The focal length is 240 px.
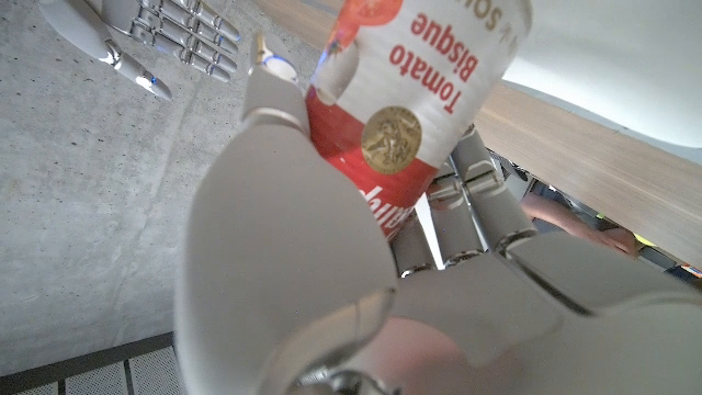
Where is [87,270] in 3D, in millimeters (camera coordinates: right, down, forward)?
(-1015, 214, 932)

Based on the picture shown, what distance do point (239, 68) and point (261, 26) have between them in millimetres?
149

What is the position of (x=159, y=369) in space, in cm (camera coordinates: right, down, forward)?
(-100.4, 76.4, 126.7)

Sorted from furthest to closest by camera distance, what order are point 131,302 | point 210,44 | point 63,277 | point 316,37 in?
point 131,302 → point 63,277 → point 316,37 → point 210,44

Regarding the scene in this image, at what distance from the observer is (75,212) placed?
0.802m

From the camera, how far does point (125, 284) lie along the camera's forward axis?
1.069 m

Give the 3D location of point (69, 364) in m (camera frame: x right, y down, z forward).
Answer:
(-1.270, 0.640, 1.094)

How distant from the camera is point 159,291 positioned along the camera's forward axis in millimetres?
1206

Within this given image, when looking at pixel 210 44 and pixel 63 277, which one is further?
pixel 63 277

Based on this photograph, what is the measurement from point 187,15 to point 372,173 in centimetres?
38.9

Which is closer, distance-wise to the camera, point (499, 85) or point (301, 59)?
point (499, 85)

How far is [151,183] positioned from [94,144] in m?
0.191

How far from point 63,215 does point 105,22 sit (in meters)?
0.849

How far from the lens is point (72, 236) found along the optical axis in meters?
0.838

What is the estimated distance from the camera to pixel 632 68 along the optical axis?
0.099 metres

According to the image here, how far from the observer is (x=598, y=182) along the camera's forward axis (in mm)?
268

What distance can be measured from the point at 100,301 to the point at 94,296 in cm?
3.7

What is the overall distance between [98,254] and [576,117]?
1.374 meters

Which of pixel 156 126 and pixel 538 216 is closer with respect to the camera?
pixel 156 126

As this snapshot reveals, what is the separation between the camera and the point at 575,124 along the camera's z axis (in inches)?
7.88

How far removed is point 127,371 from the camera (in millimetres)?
1192

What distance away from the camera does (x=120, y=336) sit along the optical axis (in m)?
1.210

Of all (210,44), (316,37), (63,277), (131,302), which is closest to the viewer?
(210,44)
